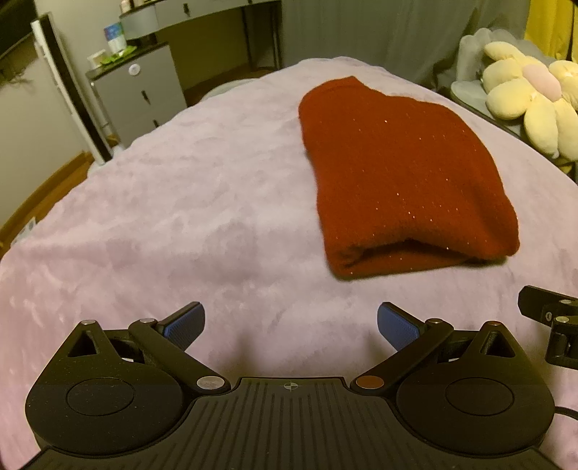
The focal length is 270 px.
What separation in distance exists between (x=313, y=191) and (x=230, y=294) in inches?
6.06

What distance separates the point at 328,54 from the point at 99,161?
4.735 feet

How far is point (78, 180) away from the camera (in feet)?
4.06

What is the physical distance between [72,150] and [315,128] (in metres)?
1.73

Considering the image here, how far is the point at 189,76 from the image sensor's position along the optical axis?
1.49m

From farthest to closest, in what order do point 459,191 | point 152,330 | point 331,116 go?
1. point 331,116
2. point 459,191
3. point 152,330

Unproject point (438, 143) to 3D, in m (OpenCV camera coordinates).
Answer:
(0.165, -0.106, 0.255)

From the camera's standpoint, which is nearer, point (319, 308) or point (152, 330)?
point (152, 330)

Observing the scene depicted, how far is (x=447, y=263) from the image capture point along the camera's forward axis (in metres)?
0.25

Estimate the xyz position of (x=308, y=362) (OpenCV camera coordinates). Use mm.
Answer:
(16, 106, 215)

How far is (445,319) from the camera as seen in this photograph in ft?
0.73

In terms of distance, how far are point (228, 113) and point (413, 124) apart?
0.32 meters

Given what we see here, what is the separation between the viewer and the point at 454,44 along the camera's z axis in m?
0.75

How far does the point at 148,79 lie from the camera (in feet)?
3.29

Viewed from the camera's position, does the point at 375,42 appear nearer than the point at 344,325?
No

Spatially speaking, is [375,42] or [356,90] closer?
[356,90]

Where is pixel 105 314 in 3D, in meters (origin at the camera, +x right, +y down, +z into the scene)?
(-0.201, 0.083, 0.236)

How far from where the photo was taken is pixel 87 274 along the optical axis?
10.31 inches

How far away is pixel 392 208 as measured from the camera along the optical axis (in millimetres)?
214

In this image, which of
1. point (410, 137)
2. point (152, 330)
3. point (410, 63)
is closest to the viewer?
point (152, 330)

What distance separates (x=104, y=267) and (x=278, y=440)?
0.31 metres

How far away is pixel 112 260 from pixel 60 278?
102 millimetres

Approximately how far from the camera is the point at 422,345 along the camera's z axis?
0.258ft
